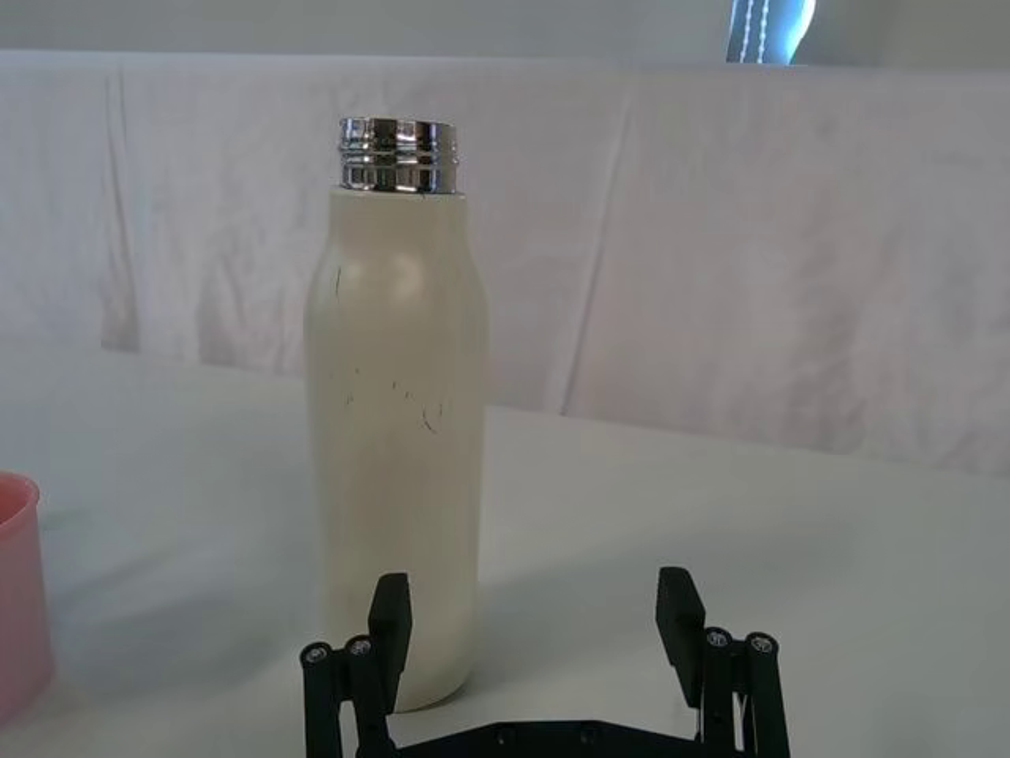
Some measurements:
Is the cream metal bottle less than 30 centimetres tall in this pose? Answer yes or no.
yes

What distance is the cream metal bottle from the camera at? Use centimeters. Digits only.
19.5

